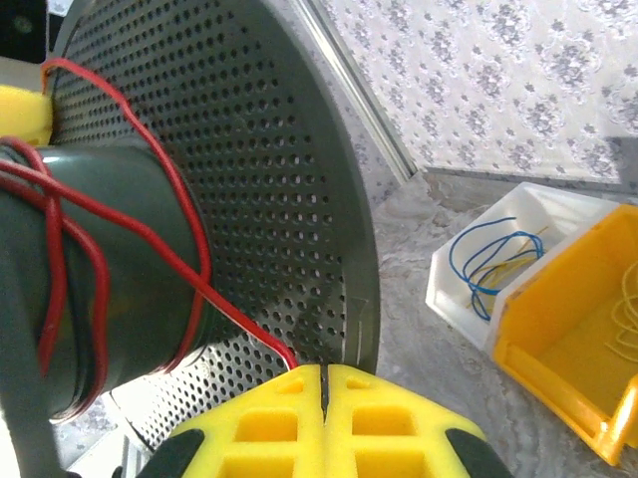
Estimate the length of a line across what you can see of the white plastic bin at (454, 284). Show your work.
Real size ≈ 18.9 cm
Opposite edges: (442, 317), (572, 193)
Apparent size = √((572 − 442)² + (317 − 193)²) = 180 px
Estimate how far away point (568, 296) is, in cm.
35.6
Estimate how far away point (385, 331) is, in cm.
52.7
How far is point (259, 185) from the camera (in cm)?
10.8
